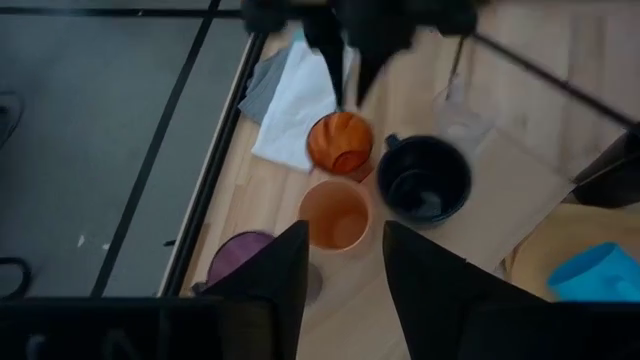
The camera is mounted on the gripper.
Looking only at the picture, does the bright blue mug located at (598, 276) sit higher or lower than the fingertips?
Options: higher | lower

lower

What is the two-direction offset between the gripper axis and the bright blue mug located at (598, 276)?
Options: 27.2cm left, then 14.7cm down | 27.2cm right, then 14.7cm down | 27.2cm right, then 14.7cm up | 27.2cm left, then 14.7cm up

27.2cm right, then 14.7cm down

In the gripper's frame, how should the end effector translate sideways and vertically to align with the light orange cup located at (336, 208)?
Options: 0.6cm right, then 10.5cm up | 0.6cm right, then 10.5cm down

0.6cm right, then 10.5cm down

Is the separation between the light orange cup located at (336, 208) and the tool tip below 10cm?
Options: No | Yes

No

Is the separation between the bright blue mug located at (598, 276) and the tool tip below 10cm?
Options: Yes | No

No

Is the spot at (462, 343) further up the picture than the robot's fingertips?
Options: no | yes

no

